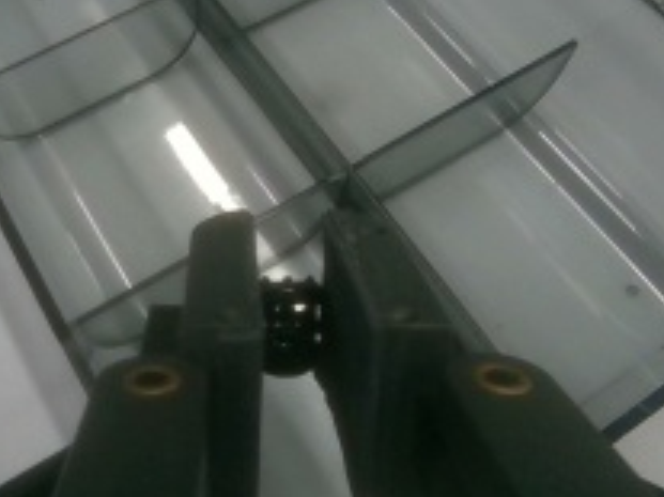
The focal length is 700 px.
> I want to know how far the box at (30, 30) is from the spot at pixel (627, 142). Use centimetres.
Around 15.3 centimetres
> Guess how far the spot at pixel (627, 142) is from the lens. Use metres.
Around 0.177 metres
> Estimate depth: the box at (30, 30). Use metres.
Around 0.174 metres
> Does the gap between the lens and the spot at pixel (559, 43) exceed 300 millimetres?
No
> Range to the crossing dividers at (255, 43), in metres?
Around 0.178 metres
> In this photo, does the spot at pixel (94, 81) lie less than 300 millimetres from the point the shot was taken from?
Yes
